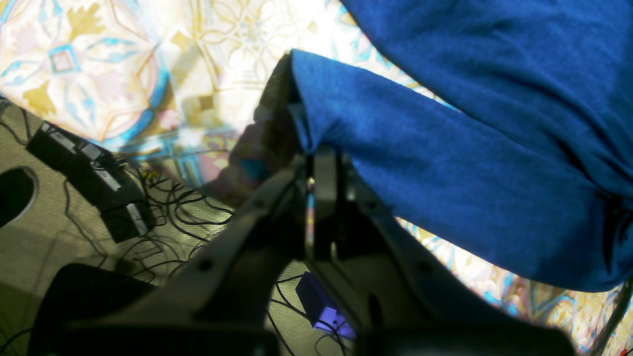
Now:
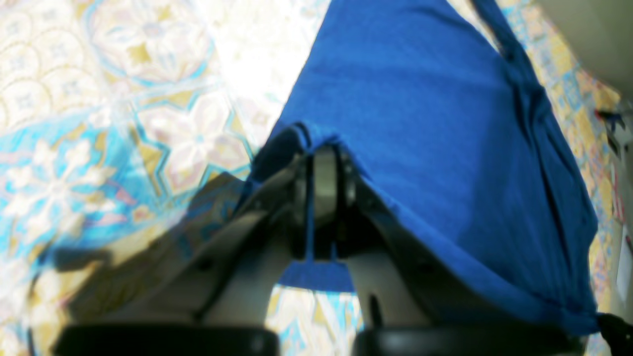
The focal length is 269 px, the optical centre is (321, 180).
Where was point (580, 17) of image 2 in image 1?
out of view
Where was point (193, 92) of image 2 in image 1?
out of view
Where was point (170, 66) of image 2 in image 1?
out of view
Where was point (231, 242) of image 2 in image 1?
on the gripper
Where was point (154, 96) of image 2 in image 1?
out of view
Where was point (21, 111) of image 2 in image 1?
out of view
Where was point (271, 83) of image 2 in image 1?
out of view
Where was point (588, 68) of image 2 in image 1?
out of view
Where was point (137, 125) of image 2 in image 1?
out of view
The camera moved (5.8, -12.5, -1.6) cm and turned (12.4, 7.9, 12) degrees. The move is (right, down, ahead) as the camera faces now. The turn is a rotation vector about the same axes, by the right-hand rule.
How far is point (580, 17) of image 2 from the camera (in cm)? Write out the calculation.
Match in image 1: out of view, so can't triangulate
Depth by eye ≈ 60.4 cm
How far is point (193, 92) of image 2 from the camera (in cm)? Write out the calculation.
Match in image 1: out of view, so can't triangulate
Depth by eye ≈ 21.9 cm
